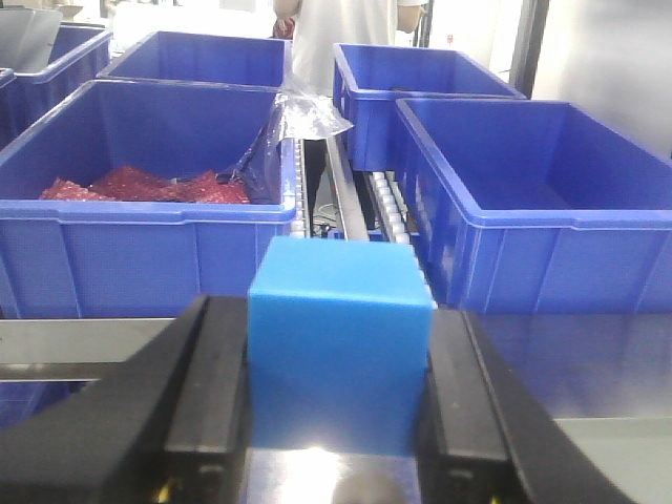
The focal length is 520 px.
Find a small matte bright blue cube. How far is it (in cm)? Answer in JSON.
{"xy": [337, 345], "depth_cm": 9.4}
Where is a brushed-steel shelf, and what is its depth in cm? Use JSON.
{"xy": [74, 341], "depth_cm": 61.8}
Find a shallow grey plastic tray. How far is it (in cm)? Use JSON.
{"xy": [34, 40], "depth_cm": 120.2}
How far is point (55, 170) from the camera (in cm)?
74.9
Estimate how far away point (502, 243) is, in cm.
61.8
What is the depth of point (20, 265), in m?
0.568
